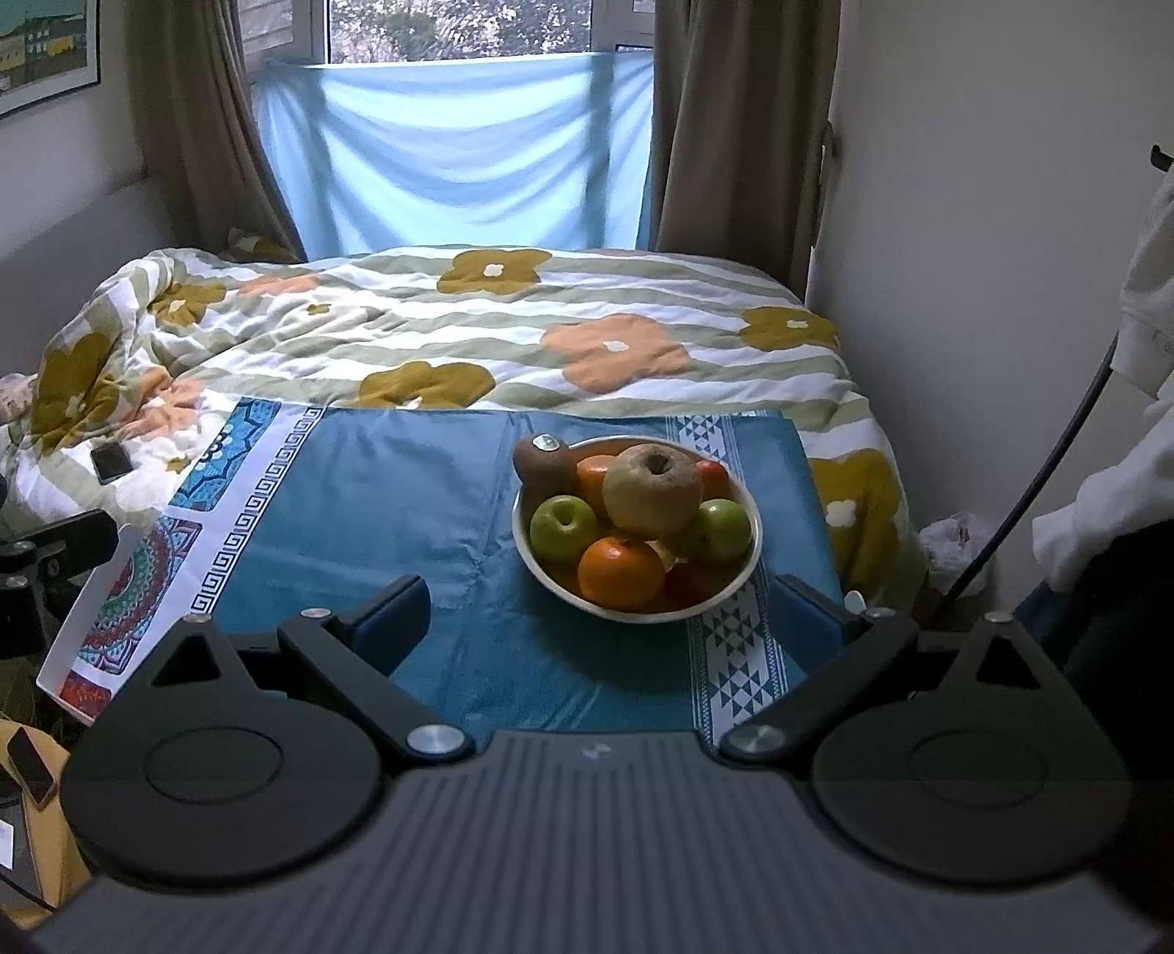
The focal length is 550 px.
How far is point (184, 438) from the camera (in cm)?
82.5
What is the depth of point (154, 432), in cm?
82.8
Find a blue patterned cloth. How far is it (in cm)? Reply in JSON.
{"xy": [412, 514], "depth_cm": 46.7}
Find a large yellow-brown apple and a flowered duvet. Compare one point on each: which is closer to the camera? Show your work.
Large yellow-brown apple: pixel (654, 489), depth ≈ 37.7 cm
Flowered duvet: pixel (514, 331), depth ≈ 109.0 cm
Compare the depths: 37.7 < 109.0
Answer: large yellow-brown apple
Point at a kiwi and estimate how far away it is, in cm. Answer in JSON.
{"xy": [544, 463], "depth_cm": 42.6}
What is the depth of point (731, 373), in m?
1.004
